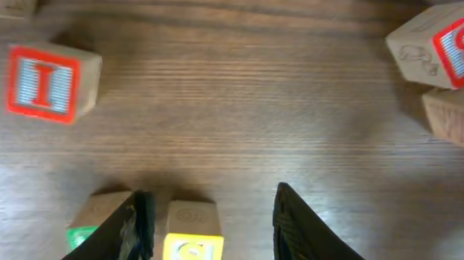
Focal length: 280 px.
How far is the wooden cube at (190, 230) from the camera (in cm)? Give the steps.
Real size ≈ 2.8 cm
Opposite edges: (167, 230), (220, 230)
Apparent size = 220 − 167 = 53 px
Depth = focal length × real size ÷ apparent size = 280 × 2.8 ÷ 53 = 14.8 cm
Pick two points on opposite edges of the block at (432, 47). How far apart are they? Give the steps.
Real size ≈ 4.1 cm
Opposite edges: (432, 7), (432, 85)
Apparent size = 85 − 7 = 78 px
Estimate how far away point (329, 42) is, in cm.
15.3
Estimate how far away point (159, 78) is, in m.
0.15
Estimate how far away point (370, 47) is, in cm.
15.5
